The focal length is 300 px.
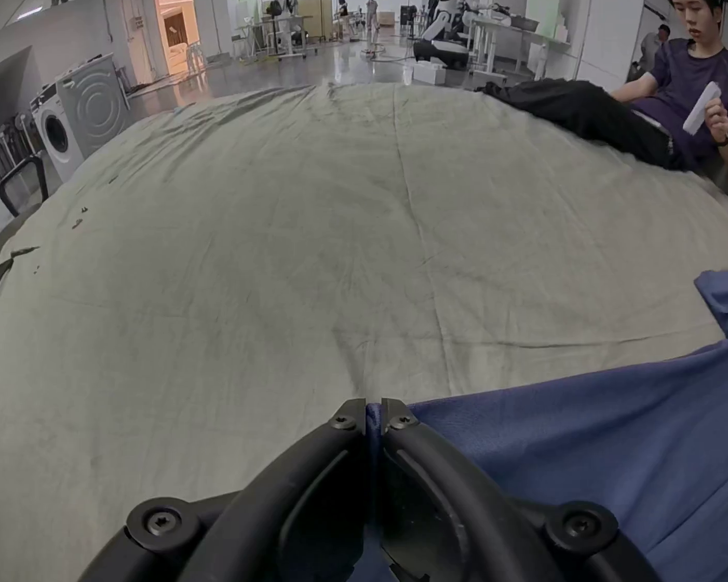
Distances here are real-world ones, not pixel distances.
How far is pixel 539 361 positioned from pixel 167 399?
31.2 cm

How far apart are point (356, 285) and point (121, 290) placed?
274 mm

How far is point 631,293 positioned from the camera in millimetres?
263

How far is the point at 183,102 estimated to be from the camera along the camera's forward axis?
2.88 meters

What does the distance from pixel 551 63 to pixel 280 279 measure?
442.3 cm

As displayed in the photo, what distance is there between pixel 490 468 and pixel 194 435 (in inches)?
7.94

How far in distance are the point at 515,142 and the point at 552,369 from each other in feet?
1.63

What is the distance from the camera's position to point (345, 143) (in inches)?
18.74

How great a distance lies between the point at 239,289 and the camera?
0.879 feet

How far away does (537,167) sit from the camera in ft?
1.45

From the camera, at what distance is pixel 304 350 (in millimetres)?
230

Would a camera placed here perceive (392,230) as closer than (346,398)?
No

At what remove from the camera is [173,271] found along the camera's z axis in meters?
0.29

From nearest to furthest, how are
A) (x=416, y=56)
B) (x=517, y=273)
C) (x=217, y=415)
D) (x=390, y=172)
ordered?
(x=217, y=415), (x=517, y=273), (x=390, y=172), (x=416, y=56)

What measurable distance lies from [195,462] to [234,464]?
0.03m

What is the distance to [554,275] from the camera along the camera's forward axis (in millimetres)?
281

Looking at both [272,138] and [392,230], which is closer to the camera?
[392,230]

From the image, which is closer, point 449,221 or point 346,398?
point 346,398

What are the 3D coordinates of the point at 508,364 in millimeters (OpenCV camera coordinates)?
(118, 61, 220)

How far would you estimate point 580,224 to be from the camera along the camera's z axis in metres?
0.34

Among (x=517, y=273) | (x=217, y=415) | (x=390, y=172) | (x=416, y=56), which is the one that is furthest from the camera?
(x=416, y=56)

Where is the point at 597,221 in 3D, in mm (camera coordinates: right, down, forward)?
(357, -102, 351)

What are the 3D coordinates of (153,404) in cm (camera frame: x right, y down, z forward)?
(-17.5, 9.6, 19.6)
